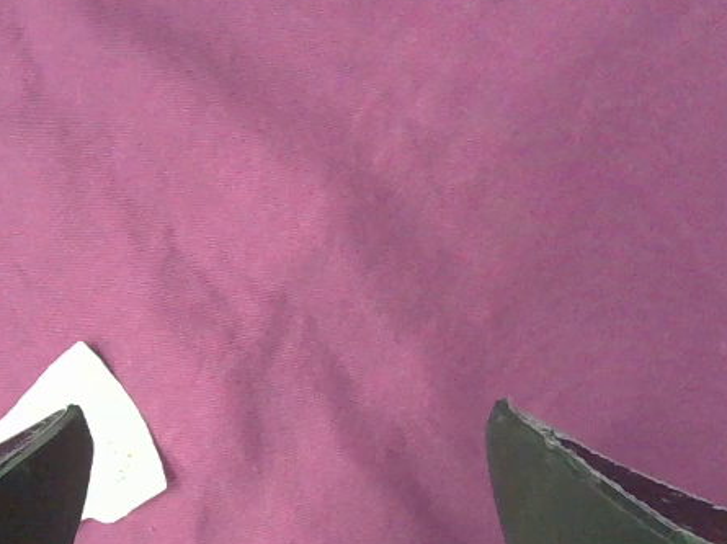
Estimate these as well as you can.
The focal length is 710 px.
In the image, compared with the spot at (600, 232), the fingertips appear lower.
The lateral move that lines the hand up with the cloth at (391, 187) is 1.3 inches to the right.
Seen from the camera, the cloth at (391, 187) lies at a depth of 8.8 inches.
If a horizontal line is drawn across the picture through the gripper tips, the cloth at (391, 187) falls above it.
